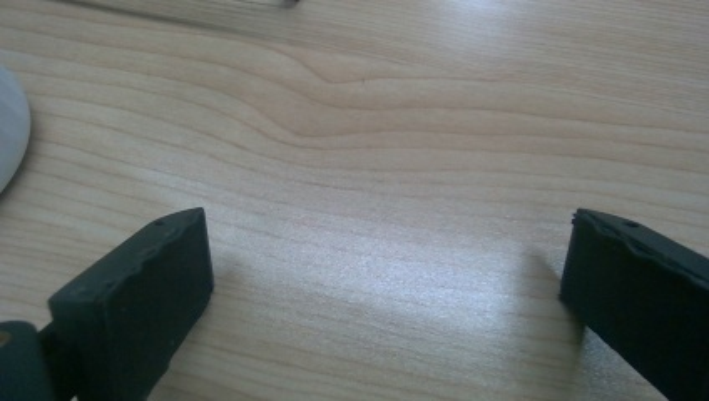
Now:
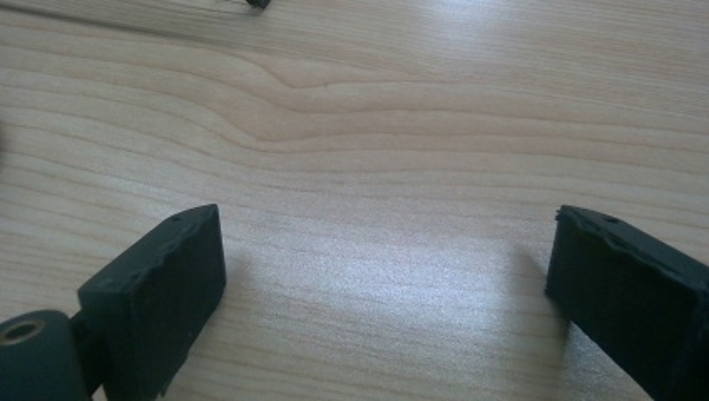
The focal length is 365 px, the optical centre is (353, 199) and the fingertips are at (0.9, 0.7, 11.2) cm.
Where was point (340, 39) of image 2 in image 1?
[376, 33]
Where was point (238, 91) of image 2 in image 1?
[273, 84]
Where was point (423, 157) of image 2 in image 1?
[464, 157]
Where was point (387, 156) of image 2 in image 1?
[427, 155]
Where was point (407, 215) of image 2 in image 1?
[449, 216]
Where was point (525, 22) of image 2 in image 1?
[567, 19]
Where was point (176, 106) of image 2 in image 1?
[211, 98]
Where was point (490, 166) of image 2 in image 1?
[529, 167]
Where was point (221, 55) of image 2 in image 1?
[255, 48]
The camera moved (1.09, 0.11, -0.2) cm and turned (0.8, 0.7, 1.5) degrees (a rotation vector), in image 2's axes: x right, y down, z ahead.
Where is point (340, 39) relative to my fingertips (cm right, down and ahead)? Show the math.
Same point in image 1: (376, 33)
Lens distortion: small
Without the rotation = (376, 33) rotated by (-0.8, -0.7, -1.5) degrees = (367, 39)
Shift in x = 367 − 340 = 27 px
Pixels from centre = 367 − 353 = 14 px
Depth = (focal length × move right − pixels from centre × move ahead) ÷ shift = (365 × 1.09 − 14 × (-0.2)) ÷ 27 = (397.85 − (-2.8)) ÷ 27 = 400.65 ÷ 27 = 14.8 cm
Right of the camera = (x − centre x) × depth ÷ focal length = (340 − 353) × 14.8 ÷ 365 = -0.5 cm
Down from the camera = (y − centre y) × depth ÷ focal length = (39 − 199) × 14.8 ÷ 365 = -6.5 cm
From the fingertips = (right, down, depth) − fingertips = (-0.5, -6.5, 14.8) − (0.9, 0.7, 11.2) = (-1.4, -7.2, 3.6) cm
Between the fingers? no
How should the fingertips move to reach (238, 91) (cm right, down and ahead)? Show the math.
Same point in image 1: (273, 84)
Lens distortion: small
Without the rotation = (273, 84) rotated by (-0.8, -0.7, -1.5) degrees = (266, 91)
Shift in x = 266 − 238 = 28 px
Pixels from centre = 266 − 353 = -87 px
Depth = (focal length × move right − pixels from centre × move ahead) ÷ shift = (365 × 1.09 − (-87) × (-0.2)) ÷ 28 = (397.85 − 17.4) ÷ 28 = 380.45 ÷ 28 = 13.6 cm
Right of the camera = (x − centre x) × depth ÷ focal length = (238 − 353) × 13.6 ÷ 365 = -4.3 cm
Down from the camera = (y − centre y) × depth ÷ focal length = (91 − 199) × 13.6 ÷ 365 = -4.0 cm
From the fingertips = (right, down, depth) − fingertips = (-4.3, -4.0, 13.6) − (0.9, 0.7, 11.2) = (-5.2, -4.7, 2.4) cm
Between the fingers? no
